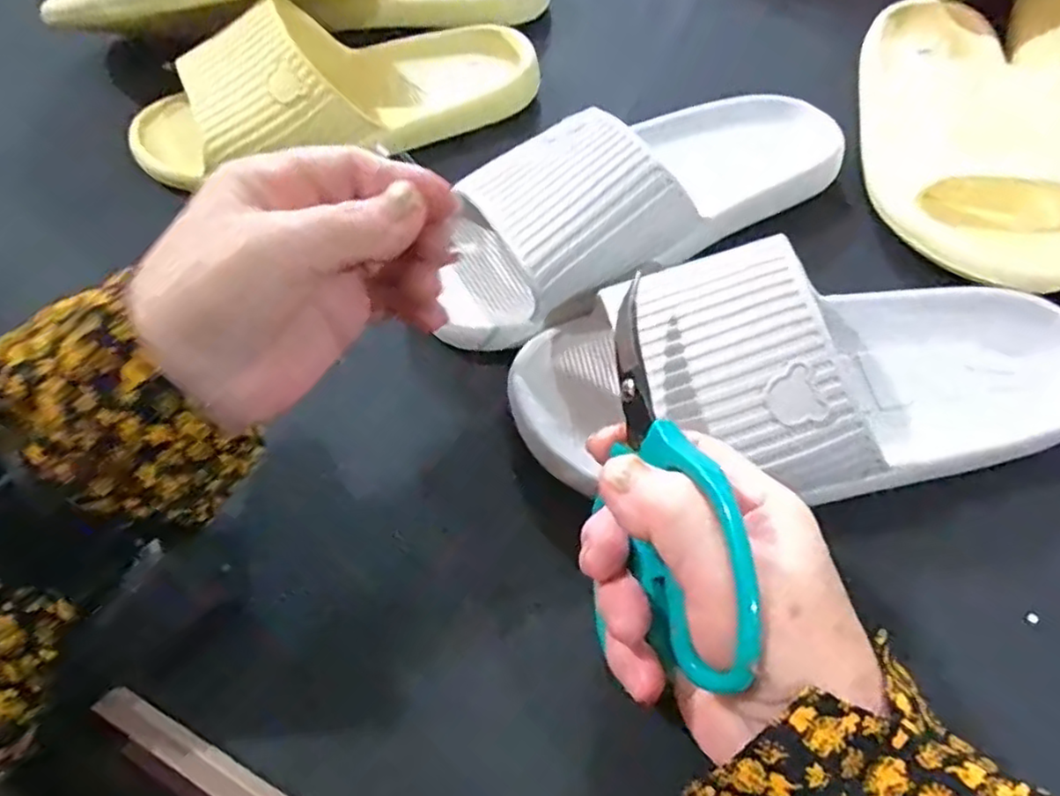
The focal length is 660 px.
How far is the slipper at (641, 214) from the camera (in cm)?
33.3
